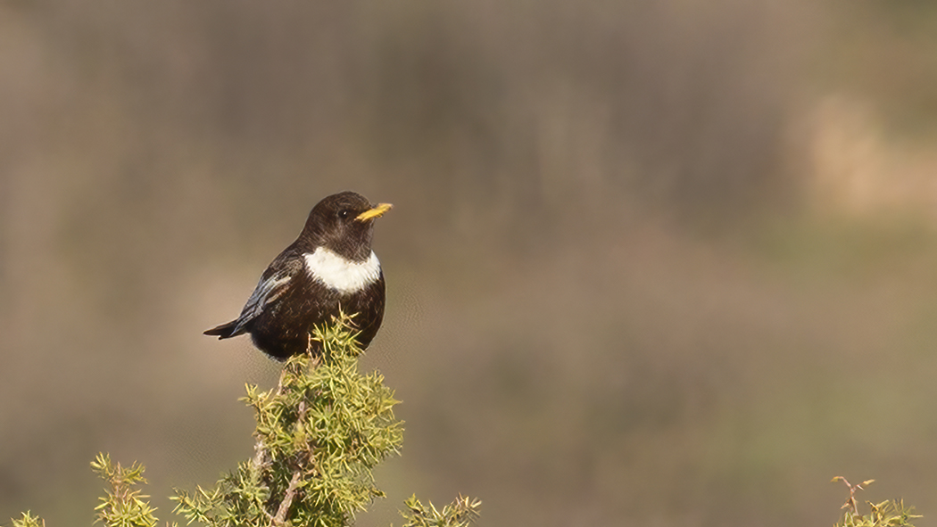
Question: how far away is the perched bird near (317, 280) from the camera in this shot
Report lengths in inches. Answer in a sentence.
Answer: Seen from the camera, the perched bird near (317, 280) lies at a depth of 40.5 in.

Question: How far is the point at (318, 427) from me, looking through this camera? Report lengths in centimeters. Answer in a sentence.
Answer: Measured from the camera, the point at (318, 427) is 73.9 cm away.

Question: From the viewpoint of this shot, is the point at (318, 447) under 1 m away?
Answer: yes

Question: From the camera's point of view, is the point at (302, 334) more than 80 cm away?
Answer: yes

